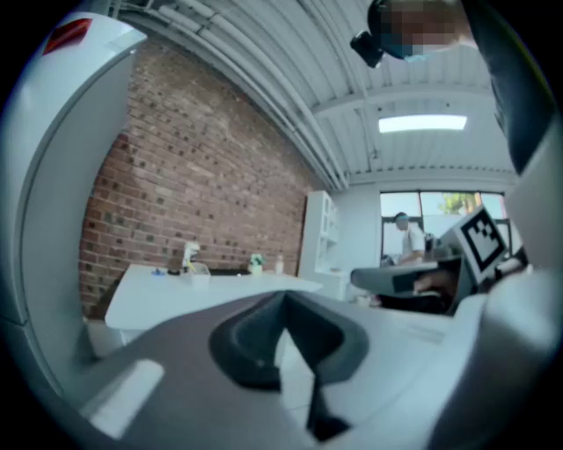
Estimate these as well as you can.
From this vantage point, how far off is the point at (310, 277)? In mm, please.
Approximately 1651 mm.
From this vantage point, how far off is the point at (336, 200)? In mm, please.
Approximately 2935 mm.
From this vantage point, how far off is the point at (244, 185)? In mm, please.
Approximately 1142 mm.
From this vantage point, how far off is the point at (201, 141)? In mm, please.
Approximately 799 mm.
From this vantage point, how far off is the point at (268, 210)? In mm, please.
Approximately 1386 mm.
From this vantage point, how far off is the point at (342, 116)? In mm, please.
Approximately 1508 mm.
